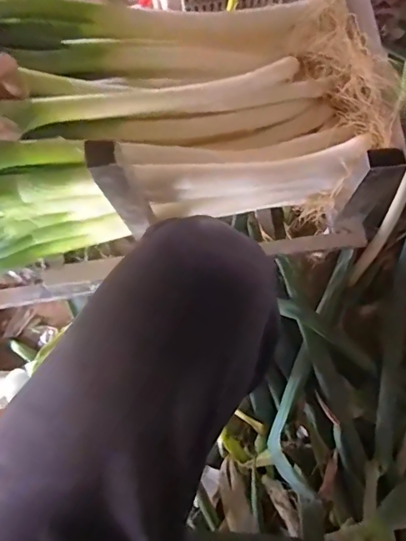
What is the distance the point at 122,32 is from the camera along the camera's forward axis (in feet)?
1.862

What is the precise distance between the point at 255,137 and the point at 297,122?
0.052m

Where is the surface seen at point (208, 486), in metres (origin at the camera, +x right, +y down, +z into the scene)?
(0.008, 0.280, 0.644)

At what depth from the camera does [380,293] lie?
750mm

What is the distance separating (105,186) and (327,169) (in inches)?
9.06

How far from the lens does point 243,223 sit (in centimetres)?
78.0

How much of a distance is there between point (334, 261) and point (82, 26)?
0.462 meters

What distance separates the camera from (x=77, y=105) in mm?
479

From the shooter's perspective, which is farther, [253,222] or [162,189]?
[253,222]

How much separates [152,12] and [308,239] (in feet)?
1.048

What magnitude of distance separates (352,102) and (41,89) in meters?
0.321

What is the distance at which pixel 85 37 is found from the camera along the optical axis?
1.855 ft

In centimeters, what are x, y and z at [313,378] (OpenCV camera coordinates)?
(14.6, 14.2, 63.5)

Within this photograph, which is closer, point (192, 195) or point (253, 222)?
point (192, 195)

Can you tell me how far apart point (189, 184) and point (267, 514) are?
0.418m

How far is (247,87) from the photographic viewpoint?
0.540m

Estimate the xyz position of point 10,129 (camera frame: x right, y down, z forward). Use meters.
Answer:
(-0.167, -0.124, 0.448)

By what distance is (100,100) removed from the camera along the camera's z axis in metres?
0.484

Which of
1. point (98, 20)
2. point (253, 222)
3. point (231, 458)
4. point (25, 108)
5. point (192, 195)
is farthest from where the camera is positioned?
point (253, 222)

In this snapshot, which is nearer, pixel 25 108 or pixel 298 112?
pixel 25 108

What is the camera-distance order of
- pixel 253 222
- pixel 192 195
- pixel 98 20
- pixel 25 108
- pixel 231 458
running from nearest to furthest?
pixel 25 108 → pixel 192 195 → pixel 98 20 → pixel 231 458 → pixel 253 222

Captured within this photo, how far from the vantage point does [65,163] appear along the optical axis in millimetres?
484

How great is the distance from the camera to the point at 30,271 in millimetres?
796
